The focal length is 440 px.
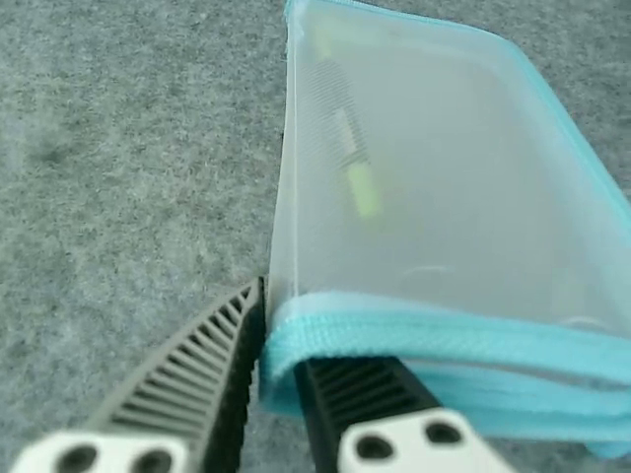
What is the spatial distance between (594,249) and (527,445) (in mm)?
75

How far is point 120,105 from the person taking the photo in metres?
0.204

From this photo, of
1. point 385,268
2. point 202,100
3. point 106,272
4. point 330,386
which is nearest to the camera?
point 330,386

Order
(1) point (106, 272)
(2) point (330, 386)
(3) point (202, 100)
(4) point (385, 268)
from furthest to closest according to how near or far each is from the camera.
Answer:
1. (3) point (202, 100)
2. (1) point (106, 272)
3. (4) point (385, 268)
4. (2) point (330, 386)

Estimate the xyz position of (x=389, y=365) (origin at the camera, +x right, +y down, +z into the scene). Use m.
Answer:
(0.013, 0.022, 0.079)

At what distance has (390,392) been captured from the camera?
0.239 feet

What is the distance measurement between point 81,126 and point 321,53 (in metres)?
0.111

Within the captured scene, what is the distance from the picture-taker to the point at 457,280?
0.154m

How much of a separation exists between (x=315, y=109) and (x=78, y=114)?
110 millimetres

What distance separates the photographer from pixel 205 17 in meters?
0.224

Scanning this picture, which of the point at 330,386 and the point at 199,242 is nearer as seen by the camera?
the point at 330,386

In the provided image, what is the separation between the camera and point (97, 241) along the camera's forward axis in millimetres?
181

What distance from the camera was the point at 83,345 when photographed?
166 millimetres

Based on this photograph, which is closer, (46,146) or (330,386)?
(330,386)

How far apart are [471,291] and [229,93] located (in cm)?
13.9

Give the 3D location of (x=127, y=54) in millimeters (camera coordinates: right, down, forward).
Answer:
(-89, -89, 214)

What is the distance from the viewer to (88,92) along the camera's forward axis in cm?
20.6

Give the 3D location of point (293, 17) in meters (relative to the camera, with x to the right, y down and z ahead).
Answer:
(-0.011, -0.115, 0.228)

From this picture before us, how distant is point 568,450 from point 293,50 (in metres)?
0.201

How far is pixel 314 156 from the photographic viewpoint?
16.5 cm

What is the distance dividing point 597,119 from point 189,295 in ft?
0.658

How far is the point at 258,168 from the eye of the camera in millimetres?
195
